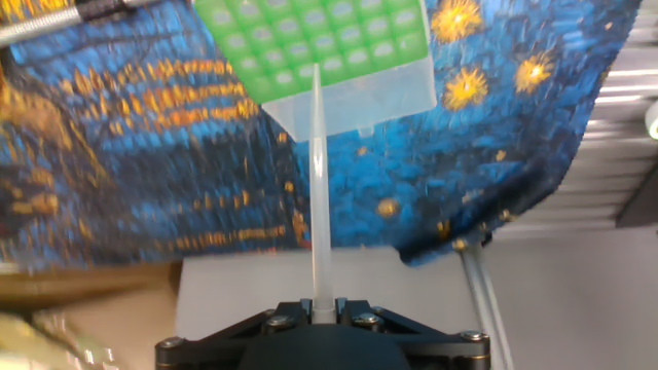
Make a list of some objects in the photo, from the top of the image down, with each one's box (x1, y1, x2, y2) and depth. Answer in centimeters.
- green pipette tip rack: [194, 0, 429, 104], 28.1 cm
- blue starry night mat: [0, 0, 639, 270], 53.6 cm
- grey metal pole: [460, 245, 514, 370], 71.6 cm

